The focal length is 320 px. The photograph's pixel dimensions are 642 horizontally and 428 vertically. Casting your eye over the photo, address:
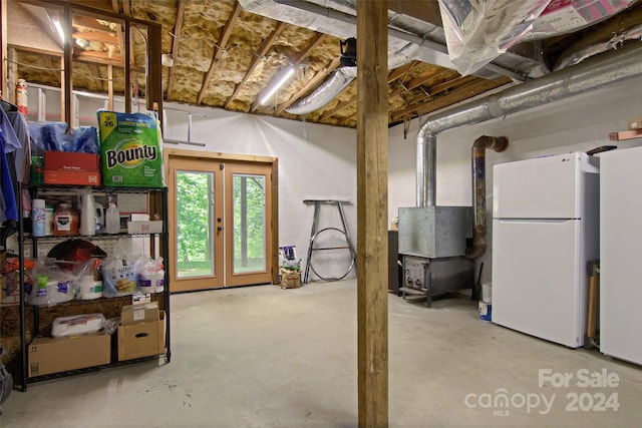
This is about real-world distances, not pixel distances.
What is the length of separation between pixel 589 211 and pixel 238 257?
14.6 feet

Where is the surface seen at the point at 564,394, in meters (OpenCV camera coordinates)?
(1.57, 1.17, 2.08)

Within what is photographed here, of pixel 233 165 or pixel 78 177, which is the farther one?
pixel 233 165

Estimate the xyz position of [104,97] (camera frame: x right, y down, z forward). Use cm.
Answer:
(-261, -141, 389)

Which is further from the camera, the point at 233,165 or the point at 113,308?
the point at 233,165

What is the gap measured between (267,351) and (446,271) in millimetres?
2626

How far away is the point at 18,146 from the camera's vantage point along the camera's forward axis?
76.9 inches

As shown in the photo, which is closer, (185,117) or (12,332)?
(12,332)

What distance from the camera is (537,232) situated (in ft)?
9.86

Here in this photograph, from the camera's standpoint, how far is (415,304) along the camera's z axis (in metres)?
4.22

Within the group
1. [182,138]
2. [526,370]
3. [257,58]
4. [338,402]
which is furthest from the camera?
[182,138]

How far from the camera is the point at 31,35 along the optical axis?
297 cm

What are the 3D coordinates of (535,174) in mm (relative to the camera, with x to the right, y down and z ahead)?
(2013, -368, 3031)

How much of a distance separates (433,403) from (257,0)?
9.28ft

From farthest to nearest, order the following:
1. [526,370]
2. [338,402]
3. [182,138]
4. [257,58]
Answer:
[182,138] → [257,58] → [526,370] → [338,402]

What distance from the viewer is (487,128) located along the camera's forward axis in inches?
172

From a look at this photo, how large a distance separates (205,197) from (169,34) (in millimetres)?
2404

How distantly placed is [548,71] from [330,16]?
7.99 feet

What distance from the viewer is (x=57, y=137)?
2.30m

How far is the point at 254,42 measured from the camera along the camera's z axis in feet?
10.8

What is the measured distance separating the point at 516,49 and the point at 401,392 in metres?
3.10

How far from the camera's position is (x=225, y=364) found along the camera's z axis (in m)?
2.48

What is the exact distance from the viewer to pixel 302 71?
396 cm
